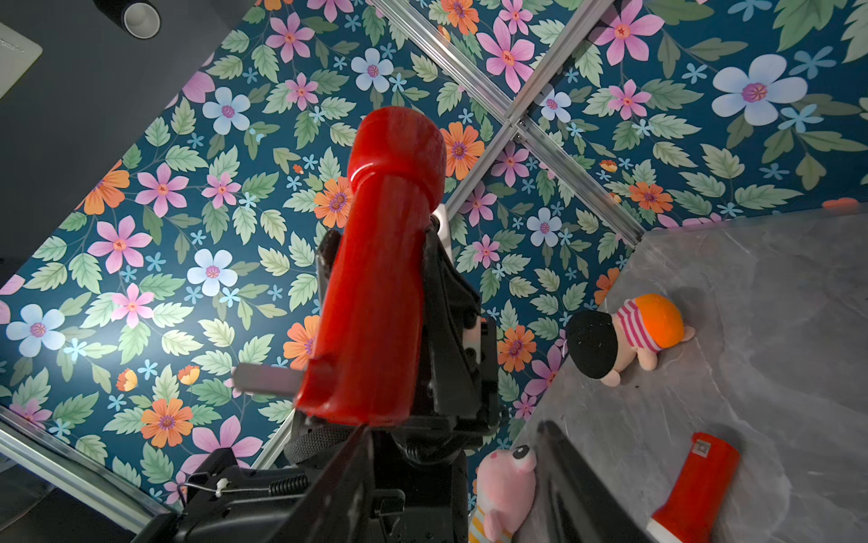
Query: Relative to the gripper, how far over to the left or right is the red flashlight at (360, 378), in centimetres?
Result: Probably 2.8 centimetres left.
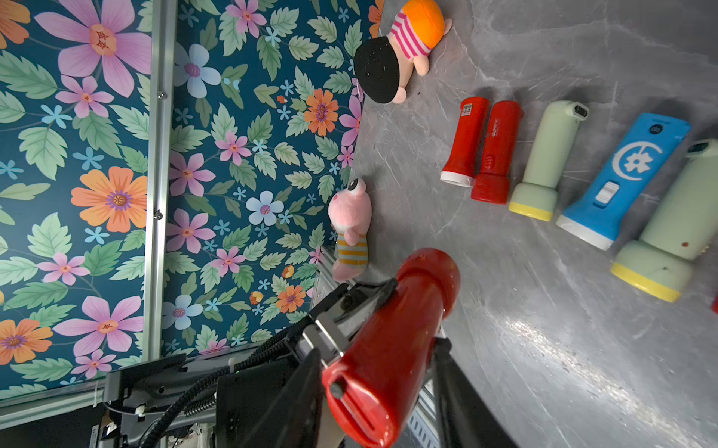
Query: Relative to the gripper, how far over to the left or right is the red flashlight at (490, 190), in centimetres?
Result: Probably 14.7 centimetres right.
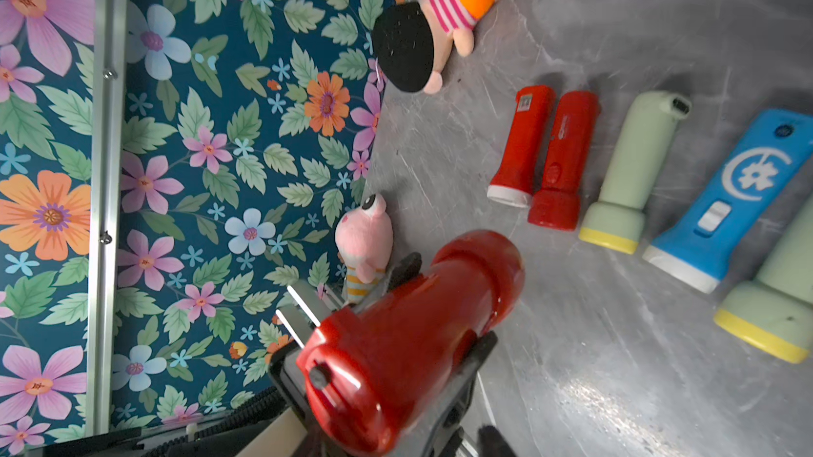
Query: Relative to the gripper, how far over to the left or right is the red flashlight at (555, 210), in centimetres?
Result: Probably 14.9 centimetres right.
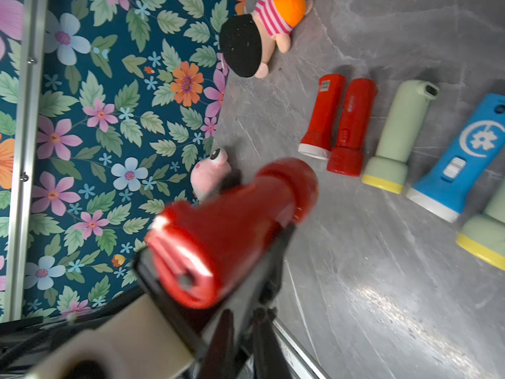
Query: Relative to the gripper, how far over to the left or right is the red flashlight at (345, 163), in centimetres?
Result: Probably 14.0 centimetres right.
